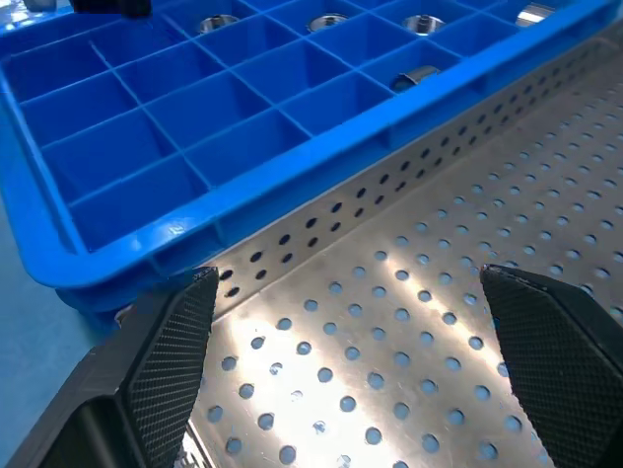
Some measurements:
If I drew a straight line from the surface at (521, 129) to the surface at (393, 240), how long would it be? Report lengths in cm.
14.0 cm.
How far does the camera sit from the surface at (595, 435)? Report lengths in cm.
6.4 cm.
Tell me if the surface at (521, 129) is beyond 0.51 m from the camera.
Nope.
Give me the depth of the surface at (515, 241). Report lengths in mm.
226 mm.
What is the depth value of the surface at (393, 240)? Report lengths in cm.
22.8 cm.
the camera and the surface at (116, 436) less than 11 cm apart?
Yep.
